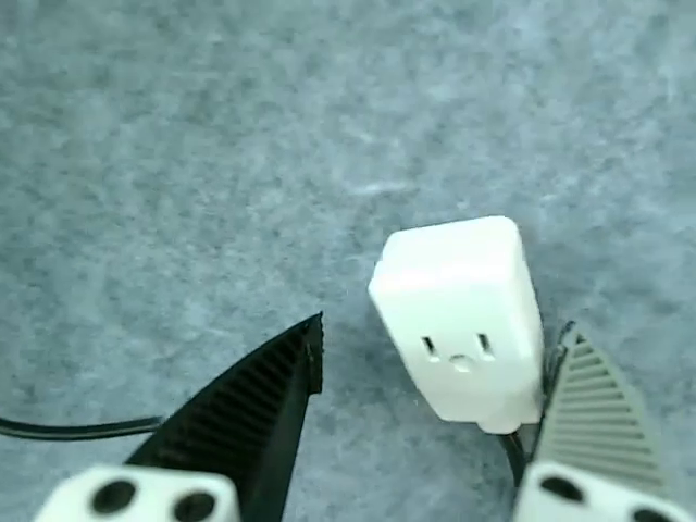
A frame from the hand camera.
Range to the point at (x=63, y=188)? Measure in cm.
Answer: 12.5 centimetres from the camera.
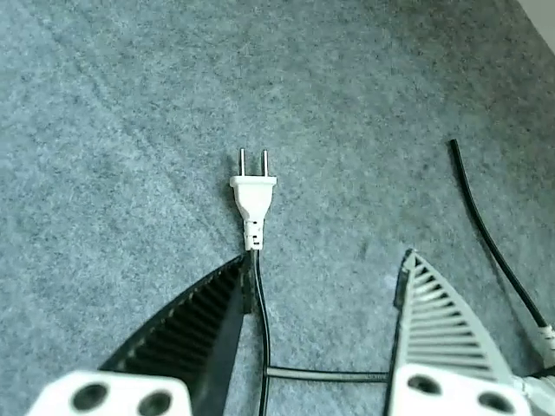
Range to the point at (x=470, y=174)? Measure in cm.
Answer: 26.5 centimetres from the camera.
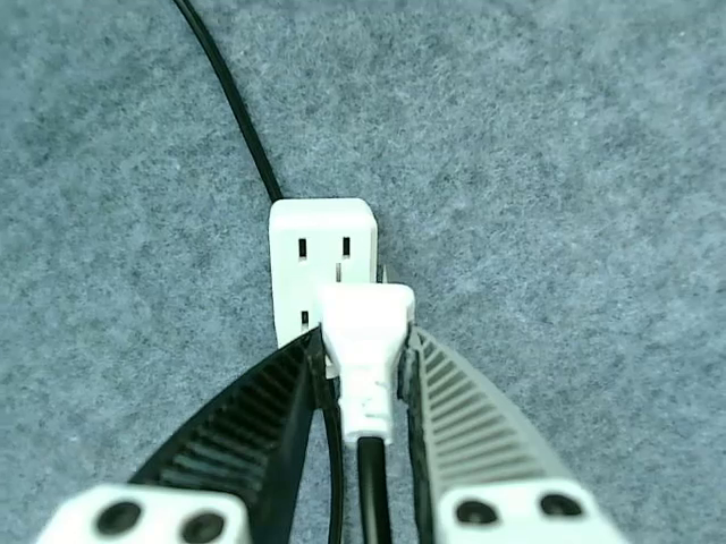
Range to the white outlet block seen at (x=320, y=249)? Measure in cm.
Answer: 14.3 centimetres from the camera.
